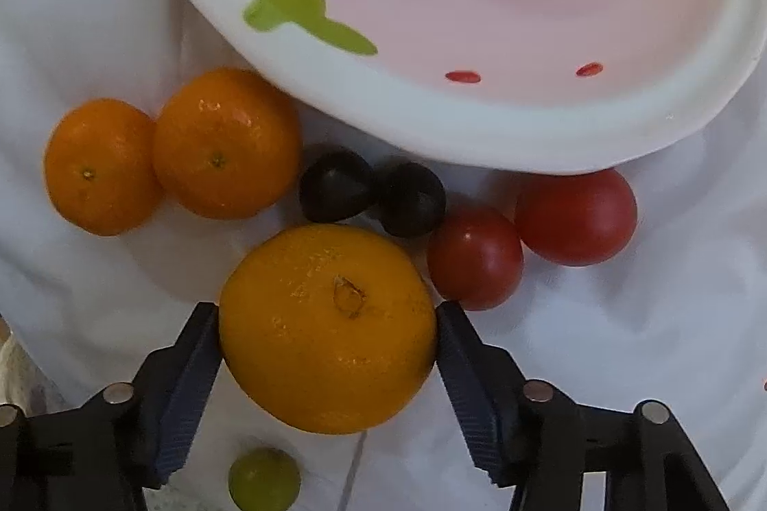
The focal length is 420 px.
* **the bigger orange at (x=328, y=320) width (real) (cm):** 6
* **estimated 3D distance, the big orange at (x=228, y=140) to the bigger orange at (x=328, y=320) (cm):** 5
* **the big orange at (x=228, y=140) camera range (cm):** 10
